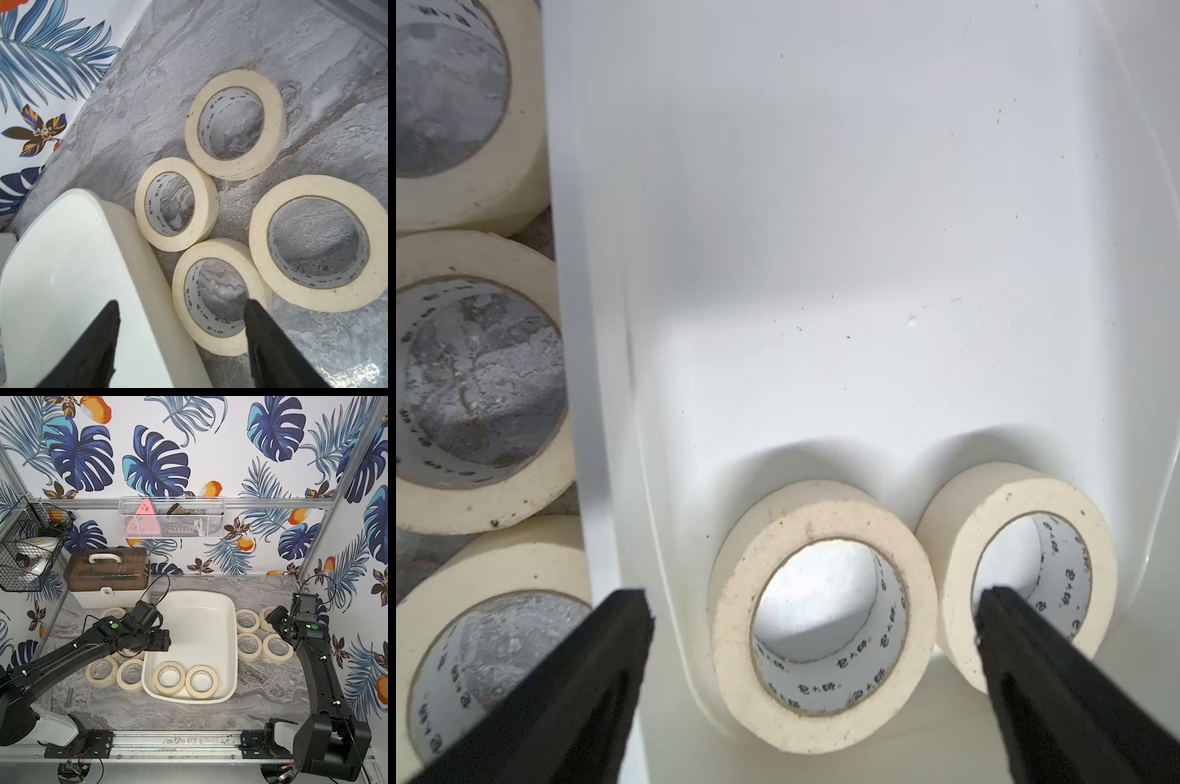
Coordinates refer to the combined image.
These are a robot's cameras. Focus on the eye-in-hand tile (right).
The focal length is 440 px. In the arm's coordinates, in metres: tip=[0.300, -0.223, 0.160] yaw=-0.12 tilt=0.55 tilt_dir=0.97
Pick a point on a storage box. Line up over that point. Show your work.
Storage box: at (909, 236)
Spot straight below the gripper: (740, 474)
Gap right in the picture ≈ 0.100 m
Gap up in the picture ≈ 0.127 m
Picture right, in the arm's axes = (cos(yaw), sin(yaw)) = (cos(-0.12), sin(-0.12)) = (0.993, -0.120)
Picture up, in the arm's axes = (-sin(yaw), cos(yaw)) = (0.120, 0.993)
Move = gap right × picture right + gap up × picture up = 0.100 × (0.993, -0.120) + 0.127 × (0.120, 0.993) = (0.115, 0.114) m
Goal = tip + move = (0.300, -0.223) + (0.115, 0.114) = (0.415, -0.109) m
Length of the move = √(0.115² + 0.114²) = 0.162 m
Already lined up (within 0.02 m)? 0.162 ≥ 0.02, so no
